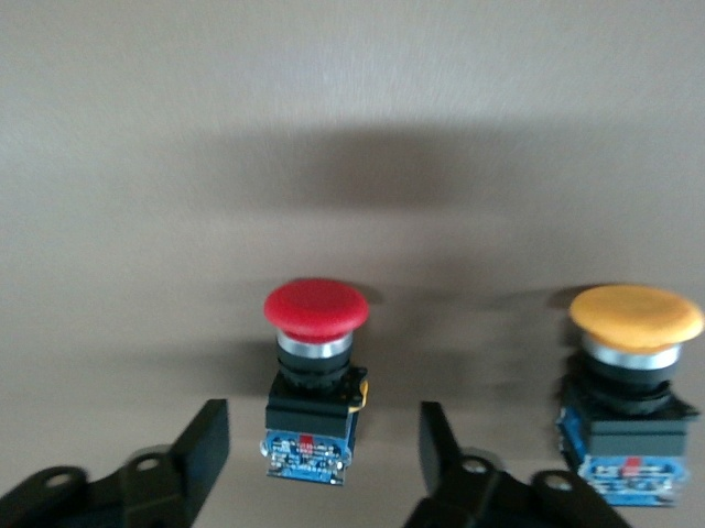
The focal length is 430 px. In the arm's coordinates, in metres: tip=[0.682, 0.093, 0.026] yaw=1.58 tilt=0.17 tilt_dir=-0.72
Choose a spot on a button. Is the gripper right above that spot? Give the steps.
Button: pixel (314, 370)
Spot straight below the gripper: (327, 419)
Gap right in the picture: about -0.005 m
Gap up in the picture: about 0.020 m
Picture right, in the arm's axes = (cos(yaw), sin(yaw)) = (cos(1.58), sin(1.58)) = (-0.009, 1.000)
Picture up, in the arm's axes = (-sin(yaw), cos(yaw)) = (-1.000, -0.009)
Move = gap right * picture right + gap up * picture up = -0.005 * (-0.009, 1.000) + 0.020 * (-1.000, -0.009) = (-0.020, -0.005) m
Target = tip + move = (0.682, 0.093) + (-0.020, -0.005) = (0.662, 0.088) m
Length of the move = sqrt((-0.020)^2 + (-0.005)^2) = 0.021 m
Lined up (within 0.02 m)? 0.021 >= 0.02, so no
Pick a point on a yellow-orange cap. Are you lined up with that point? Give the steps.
Yellow-orange cap: pixel (636, 317)
Spot straight below the gripper: (327, 419)
Gap right in the picture: about 0.109 m
Gap up in the picture: about 0.044 m
Picture right, in the arm's axes = (cos(yaw), sin(yaw)) = (cos(1.58), sin(1.58)) = (-0.009, 1.000)
Picture up, in the arm's axes = (-sin(yaw), cos(yaw)) = (-1.000, -0.009)
Move = gap right * picture right + gap up * picture up = 0.109 * (-0.009, 1.000) + 0.044 * (-1.000, -0.009) = (-0.045, 0.109) m
Target = tip + move = (0.682, 0.093) + (-0.045, 0.109) = (0.637, 0.202) m
Length of the move = sqrt((-0.045)^2 + 0.109^2) = 0.118 m
Lined up (within 0.02 m)? 0.118 >= 0.02, so no
